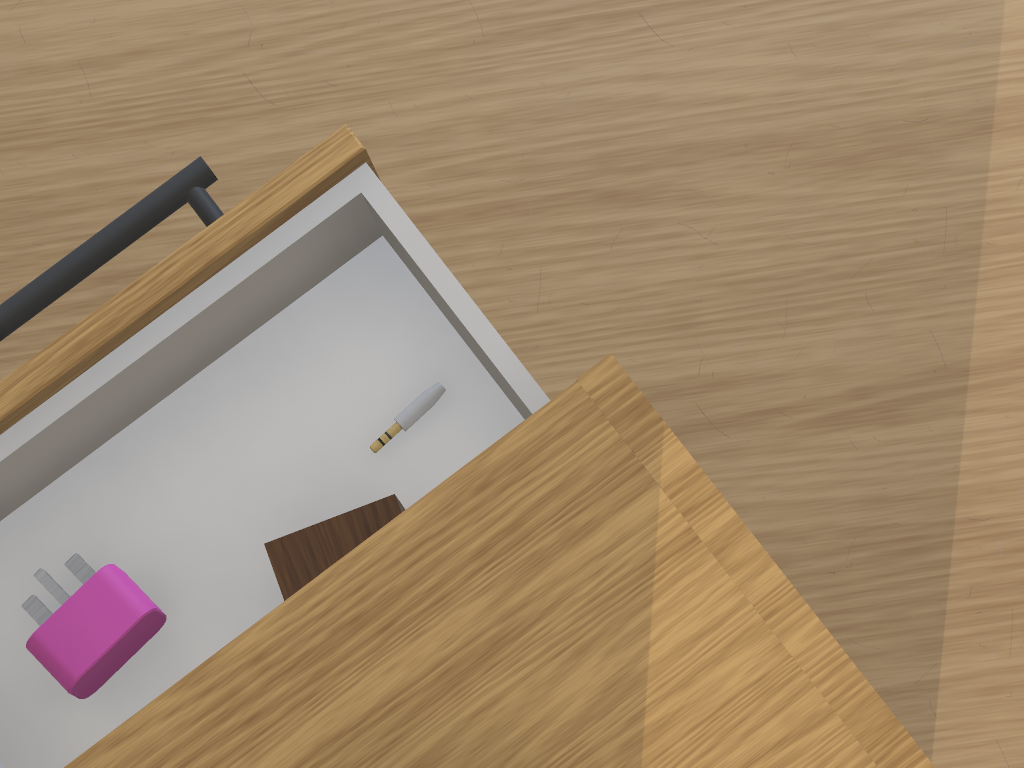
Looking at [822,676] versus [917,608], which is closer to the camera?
[822,676]

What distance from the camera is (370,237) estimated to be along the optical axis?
124.5cm

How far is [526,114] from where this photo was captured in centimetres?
157.9

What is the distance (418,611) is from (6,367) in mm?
502

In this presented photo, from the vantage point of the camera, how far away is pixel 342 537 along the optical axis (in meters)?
1.184

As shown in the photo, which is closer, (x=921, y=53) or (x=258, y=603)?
(x=258, y=603)

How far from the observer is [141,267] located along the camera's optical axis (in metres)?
1.580

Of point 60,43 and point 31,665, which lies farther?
point 60,43

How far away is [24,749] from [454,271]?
16.52 inches

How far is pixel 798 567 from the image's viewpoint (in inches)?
59.95

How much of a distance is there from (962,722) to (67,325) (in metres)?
0.461

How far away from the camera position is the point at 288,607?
3.710 ft

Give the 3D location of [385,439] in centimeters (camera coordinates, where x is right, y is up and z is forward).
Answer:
(-4.7, -2.1, 123.1)

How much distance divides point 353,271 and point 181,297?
0.087 m

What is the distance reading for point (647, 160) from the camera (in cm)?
156.9

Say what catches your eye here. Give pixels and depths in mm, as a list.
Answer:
- plug [410,414]: 1231 mm

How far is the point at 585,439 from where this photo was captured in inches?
44.65

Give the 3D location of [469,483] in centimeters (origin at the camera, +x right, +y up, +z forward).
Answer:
(-1.5, -3.4, 113.4)
